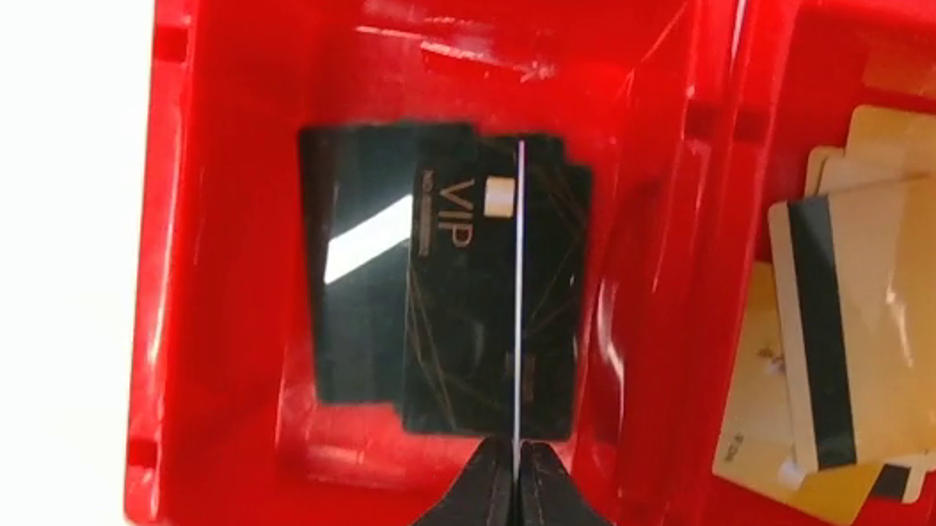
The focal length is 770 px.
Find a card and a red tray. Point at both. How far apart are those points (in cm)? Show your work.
Card: pixel (862, 239), depth ≈ 23.5 cm
Red tray: pixel (322, 31), depth ≈ 22.6 cm
Difference in the image plane ≈ 17.3 cm
Depth difference = 23.5 − 22.6 = 0.9 cm
Straight-line distance = √(difference in the image plane² + depth difference²) = √(17.3² + 0.9²) = 17.3 cm
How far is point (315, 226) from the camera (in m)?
0.234
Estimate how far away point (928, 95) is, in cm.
22.8
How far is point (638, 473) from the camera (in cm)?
17.6
